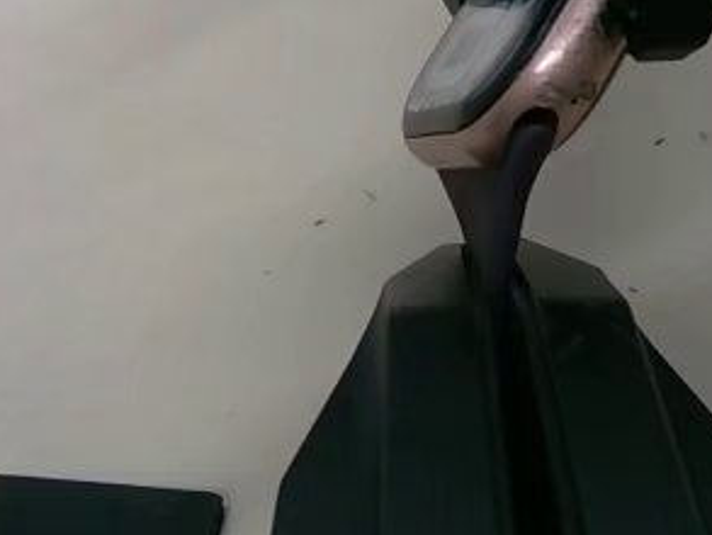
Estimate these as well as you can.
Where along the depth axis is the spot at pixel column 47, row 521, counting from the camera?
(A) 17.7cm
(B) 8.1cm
A
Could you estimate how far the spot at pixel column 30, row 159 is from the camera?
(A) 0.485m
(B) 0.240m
B
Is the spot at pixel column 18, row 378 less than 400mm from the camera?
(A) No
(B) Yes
B
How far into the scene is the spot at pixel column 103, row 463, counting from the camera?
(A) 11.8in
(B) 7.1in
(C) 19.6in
B
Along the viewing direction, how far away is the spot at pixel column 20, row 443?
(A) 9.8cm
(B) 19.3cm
B
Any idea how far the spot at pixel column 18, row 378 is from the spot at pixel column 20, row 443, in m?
0.015m
